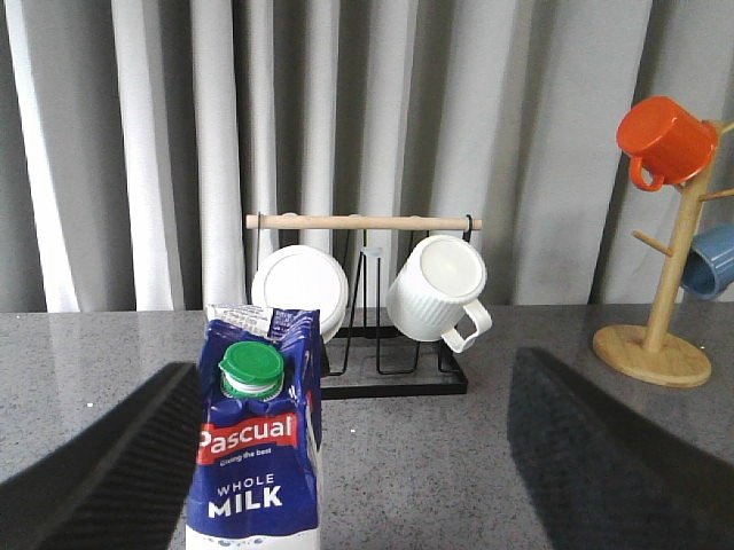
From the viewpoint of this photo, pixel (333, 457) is 19.6 in away.
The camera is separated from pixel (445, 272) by 21.0 in.
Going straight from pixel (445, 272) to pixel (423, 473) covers 7.1 in.
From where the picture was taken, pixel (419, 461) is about 19.7 in away.
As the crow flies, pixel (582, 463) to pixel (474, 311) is 17.7 in.
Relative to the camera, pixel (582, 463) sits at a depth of 3.3 in.
